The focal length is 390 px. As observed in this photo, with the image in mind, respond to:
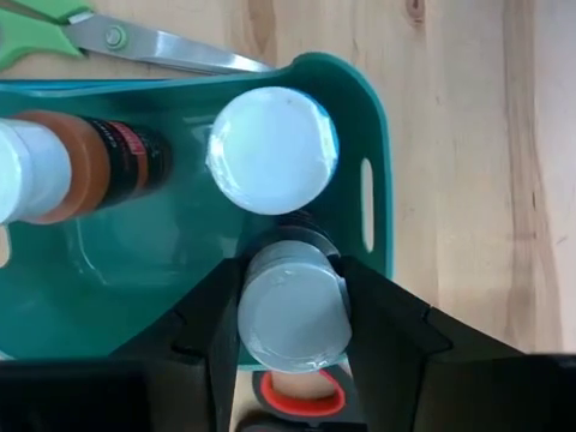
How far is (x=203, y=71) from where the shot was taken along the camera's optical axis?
0.568 ft

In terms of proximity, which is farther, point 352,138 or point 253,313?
point 352,138

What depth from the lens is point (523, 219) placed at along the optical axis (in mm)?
184

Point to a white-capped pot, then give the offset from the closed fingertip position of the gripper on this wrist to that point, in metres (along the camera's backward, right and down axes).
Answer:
(289, 304), offset (0.023, -0.002, 0.002)

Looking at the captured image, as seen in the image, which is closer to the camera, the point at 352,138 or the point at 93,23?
the point at 352,138

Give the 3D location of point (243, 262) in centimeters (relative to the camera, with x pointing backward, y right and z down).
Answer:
(-10.2, -1.2, 1.2)

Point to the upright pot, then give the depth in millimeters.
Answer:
(271, 151), 79 millimeters

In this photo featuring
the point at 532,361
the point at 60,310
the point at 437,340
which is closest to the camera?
the point at 532,361

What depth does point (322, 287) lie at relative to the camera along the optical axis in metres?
0.087

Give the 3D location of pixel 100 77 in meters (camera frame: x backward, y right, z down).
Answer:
(-0.174, -0.088, -0.065)

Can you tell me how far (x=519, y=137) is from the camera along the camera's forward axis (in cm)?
17.7

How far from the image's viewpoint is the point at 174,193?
7.14 inches

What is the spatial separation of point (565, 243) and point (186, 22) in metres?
0.199

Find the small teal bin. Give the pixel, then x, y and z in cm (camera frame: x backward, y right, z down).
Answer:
(379, 143), at (-12.4, 2.8, -2.3)

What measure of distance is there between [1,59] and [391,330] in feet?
0.666

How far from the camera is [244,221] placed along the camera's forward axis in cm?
18.2

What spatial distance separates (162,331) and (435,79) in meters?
0.159

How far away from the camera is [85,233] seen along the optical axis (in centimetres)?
18.5

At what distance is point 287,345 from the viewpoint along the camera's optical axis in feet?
0.289
